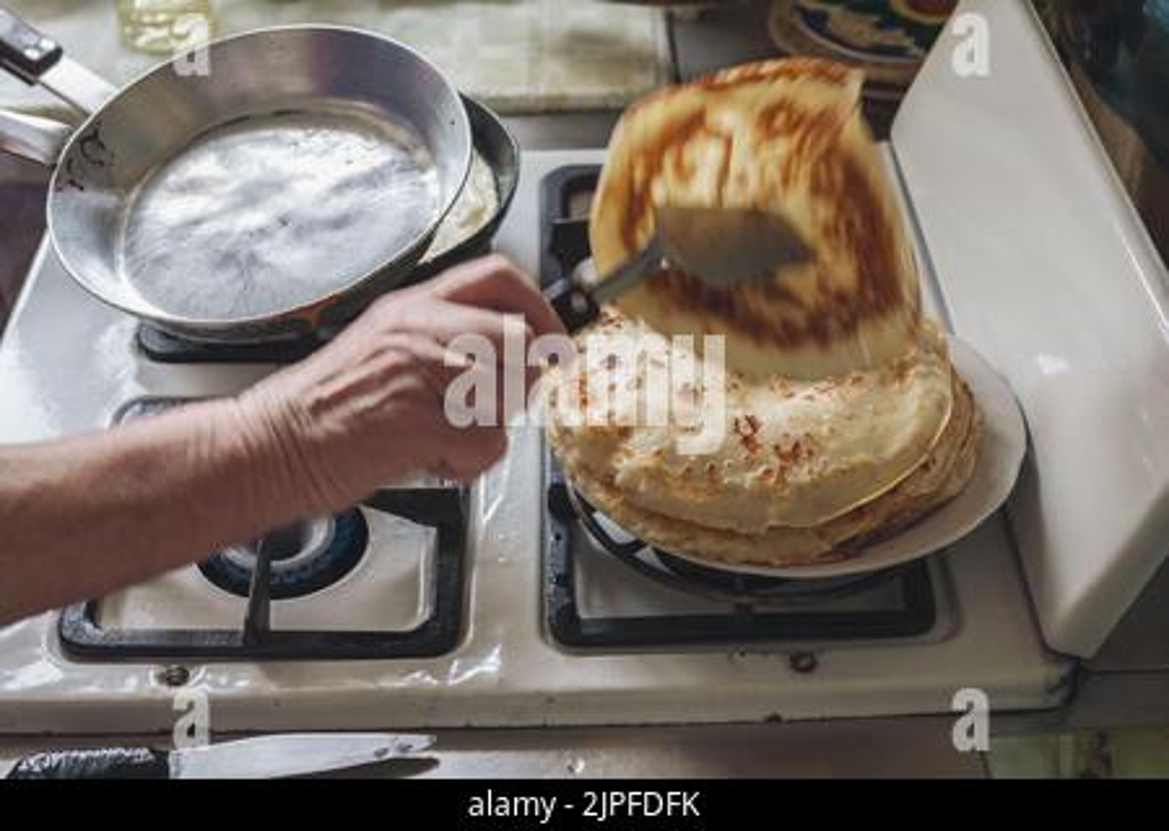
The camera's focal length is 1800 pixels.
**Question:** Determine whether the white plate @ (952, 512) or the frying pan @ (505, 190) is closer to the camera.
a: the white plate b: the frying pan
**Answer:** a: the white plate

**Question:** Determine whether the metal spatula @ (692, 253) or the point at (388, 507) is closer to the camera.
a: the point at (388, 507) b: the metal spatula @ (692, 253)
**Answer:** b: the metal spatula @ (692, 253)

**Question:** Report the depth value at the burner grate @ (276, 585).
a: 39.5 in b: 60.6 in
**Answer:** a: 39.5 in

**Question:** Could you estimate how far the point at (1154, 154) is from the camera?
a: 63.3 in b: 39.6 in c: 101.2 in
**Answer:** b: 39.6 in

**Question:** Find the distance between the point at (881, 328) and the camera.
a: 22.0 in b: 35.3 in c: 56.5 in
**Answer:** b: 35.3 in

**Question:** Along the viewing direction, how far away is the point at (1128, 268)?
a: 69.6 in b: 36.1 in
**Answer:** b: 36.1 in

